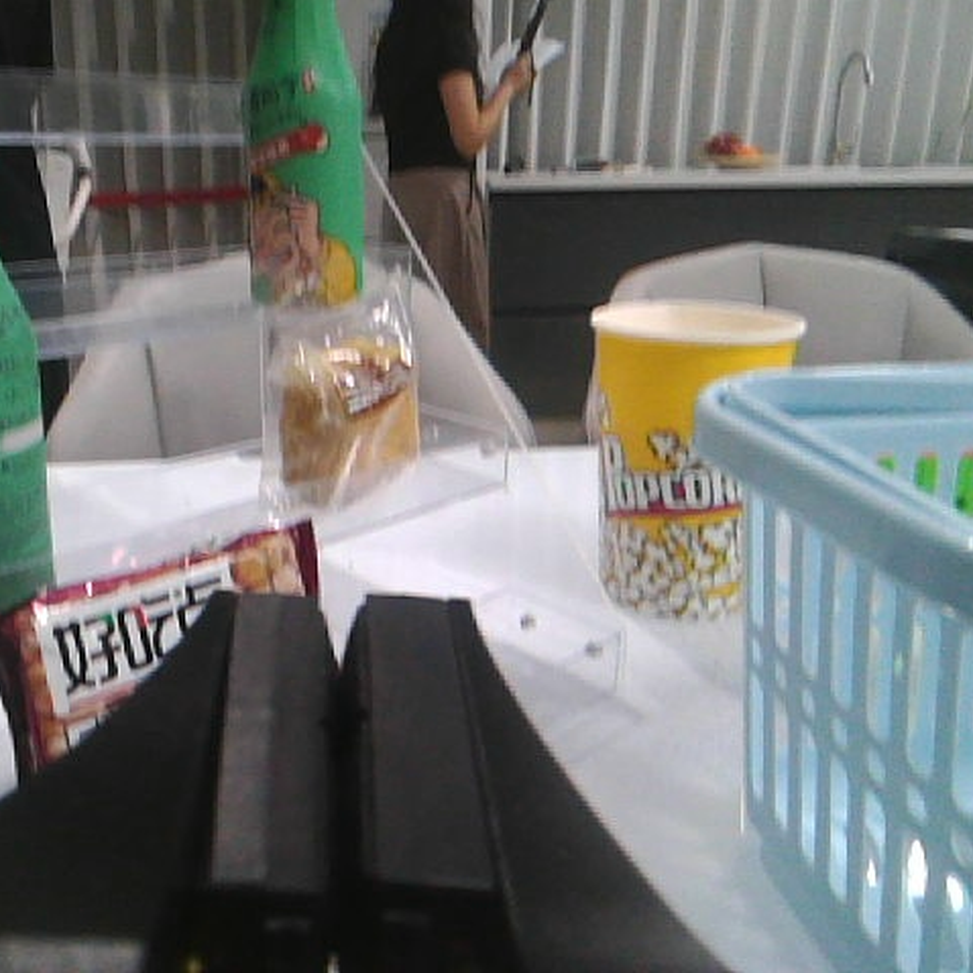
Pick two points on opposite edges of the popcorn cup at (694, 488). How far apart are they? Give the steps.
Actual span ≈ 20.0 cm
Edge pixels: (692, 618), (699, 302)
Span in the image = √((699 − 692)² + (618 − 302)²) = 316 px
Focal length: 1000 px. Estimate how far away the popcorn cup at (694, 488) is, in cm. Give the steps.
Distance = focal length × actual span / span in the image = 1000 × 20.0 / 316 = 63.3 cm
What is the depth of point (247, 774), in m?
0.08
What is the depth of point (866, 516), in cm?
27.4
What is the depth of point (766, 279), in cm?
121.3
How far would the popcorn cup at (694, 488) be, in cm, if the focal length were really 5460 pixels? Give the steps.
Distance = focal length × actual span / span in the image = 5460 × 20.0 / 316 = 345.6 cm
